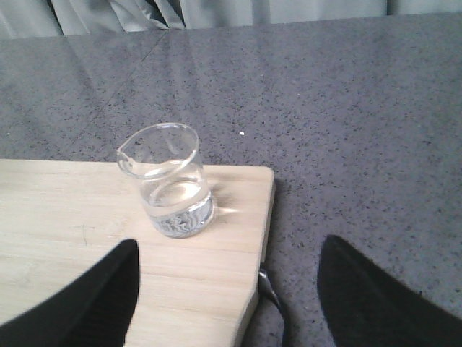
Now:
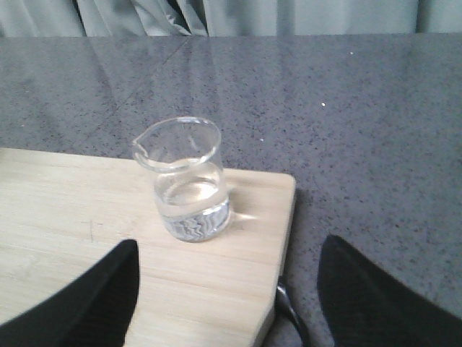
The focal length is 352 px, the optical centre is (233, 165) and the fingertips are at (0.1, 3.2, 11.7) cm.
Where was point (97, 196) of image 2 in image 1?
[88, 201]
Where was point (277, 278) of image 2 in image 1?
[259, 265]
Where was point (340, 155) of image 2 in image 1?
[315, 144]
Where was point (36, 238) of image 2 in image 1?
[32, 246]
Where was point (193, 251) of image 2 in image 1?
[181, 247]
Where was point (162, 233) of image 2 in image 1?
[151, 232]
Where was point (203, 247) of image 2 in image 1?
[190, 242]
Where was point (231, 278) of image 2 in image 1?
[217, 269]
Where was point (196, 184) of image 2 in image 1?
[180, 184]
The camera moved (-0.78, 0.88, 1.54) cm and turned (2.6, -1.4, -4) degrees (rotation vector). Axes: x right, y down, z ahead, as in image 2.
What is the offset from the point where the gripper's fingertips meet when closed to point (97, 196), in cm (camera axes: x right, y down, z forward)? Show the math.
Match in image 1: (88, 201)
Lens distortion: small, but there's too little parallax to triangulate reliably
Depth by eye ≈ 25.5 cm
Right of the camera ≈ -9.7 cm
Down from the camera ≈ 2.2 cm
Offset = (right, down, depth) - fingertips = (-9.7, 2.2, 25.5) - (0.1, 3.2, 11.7) = (-9.8, -1.0, 13.8) cm
Between the fingers? no
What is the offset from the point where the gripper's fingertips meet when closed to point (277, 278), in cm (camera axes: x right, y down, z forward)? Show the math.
Match in image 1: (259, 265)
Lens distortion: small
Without the rotation = (259, 265) rotated by (-2.6, 1.4, 4) degrees = (260, 285)
Disparity in x = 260 - 277 = -17 px
Pixels from centre = 260 - 233 = 27 px
Depth = (focal length * move right - pixels from centre * move ahead) / disparity = (352 * (-0.78) - 27 * 1.54) / (-17) = (-274.56 - 41.58) / (-17) = -316.14 / (-17) = 18.6 cm
Right of the camera = (x - centre x) * depth / focal length = (277 - 233) * 18.6 / 352 = 2.3 cm
Down from the camera = (y - centre y) * depth / focal length = (278 - 165) * 18.6 / 352 = 6.0 cm
Offset = (right, down, depth) - fingertips = (2.3, 6.0, 18.6) - (0.1, 3.2, 11.7) = (2.2, 2.8, 6.9) cm
Between the fingers? no
